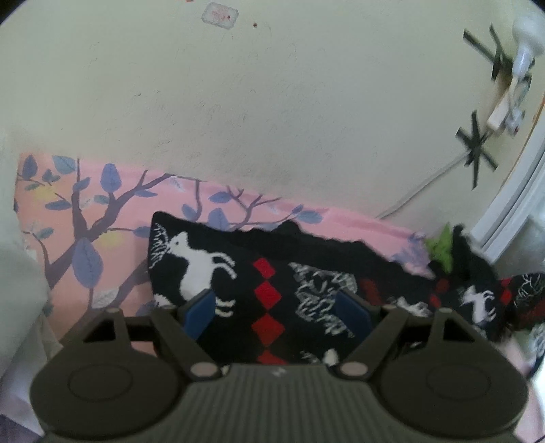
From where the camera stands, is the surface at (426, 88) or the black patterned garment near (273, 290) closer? The black patterned garment near (273, 290)
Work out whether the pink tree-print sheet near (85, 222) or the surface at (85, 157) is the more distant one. The surface at (85, 157)
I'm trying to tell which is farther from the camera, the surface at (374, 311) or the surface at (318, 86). The surface at (318, 86)
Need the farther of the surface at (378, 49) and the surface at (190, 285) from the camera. The surface at (378, 49)
